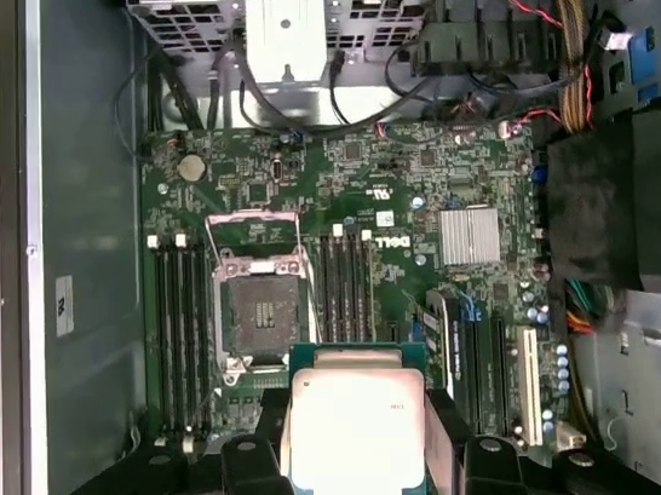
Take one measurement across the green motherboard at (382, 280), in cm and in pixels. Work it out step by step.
Physical size ≈ 30.5 cm
Edge pixels: (144, 288), (544, 276)
Size in pixels = sqrt((544 - 144)^2 + (288 - 276)^2) = 400 px
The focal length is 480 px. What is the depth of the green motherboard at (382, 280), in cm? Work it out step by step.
Distance from the camera = focal length * physical size / size in pixels = 480 * 30.5 / 400 = 36.6 cm
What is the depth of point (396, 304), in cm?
36.7
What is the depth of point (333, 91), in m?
0.380
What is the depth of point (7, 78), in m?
0.216
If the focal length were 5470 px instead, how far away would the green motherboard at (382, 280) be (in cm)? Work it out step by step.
Distance from the camera = focal length * physical size / size in pixels = 5470 * 30.5 / 400 = 417.1 cm
